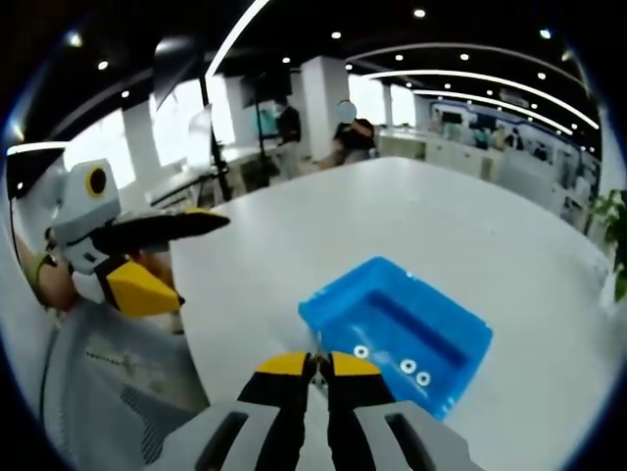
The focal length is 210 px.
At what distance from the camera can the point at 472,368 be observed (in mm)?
121

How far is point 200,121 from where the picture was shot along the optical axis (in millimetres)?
591

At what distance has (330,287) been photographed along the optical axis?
218mm

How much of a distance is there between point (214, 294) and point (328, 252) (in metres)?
0.204

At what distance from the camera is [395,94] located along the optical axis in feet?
13.907

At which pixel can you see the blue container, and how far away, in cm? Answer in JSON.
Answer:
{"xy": [421, 329], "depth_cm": 20.6}

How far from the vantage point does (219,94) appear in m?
2.726

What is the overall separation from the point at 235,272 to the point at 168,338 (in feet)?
0.531

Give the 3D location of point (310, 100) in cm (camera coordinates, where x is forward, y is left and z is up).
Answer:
(309.5, 12.1, 274.7)

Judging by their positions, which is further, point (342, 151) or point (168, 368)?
point (342, 151)

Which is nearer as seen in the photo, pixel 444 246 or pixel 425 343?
pixel 425 343

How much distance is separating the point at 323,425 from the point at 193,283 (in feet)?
0.997

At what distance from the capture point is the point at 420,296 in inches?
8.11

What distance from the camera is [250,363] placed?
0.651 ft

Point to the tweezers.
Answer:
[318,345]

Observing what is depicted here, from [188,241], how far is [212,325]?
0.968 ft

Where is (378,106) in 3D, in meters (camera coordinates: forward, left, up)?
(4.215, -1.588, 3.679)

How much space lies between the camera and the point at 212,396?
0.525 ft

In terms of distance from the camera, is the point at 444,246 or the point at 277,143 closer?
the point at 444,246
